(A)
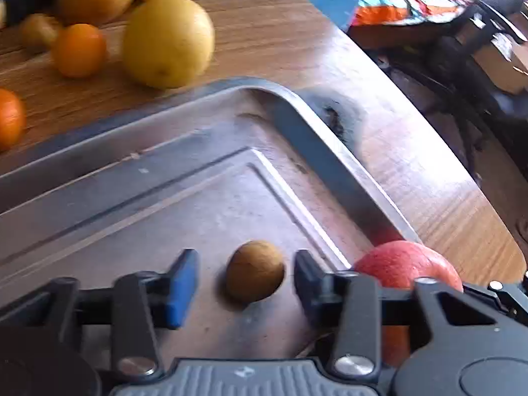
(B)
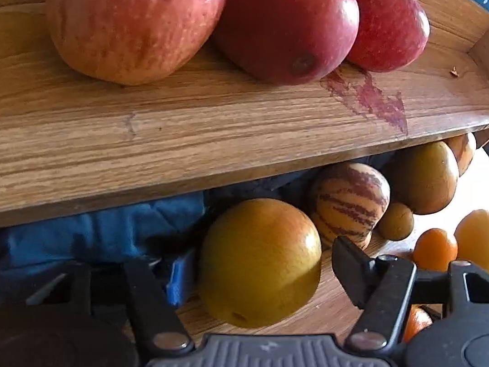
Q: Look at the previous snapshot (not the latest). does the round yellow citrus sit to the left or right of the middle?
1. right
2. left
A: 2
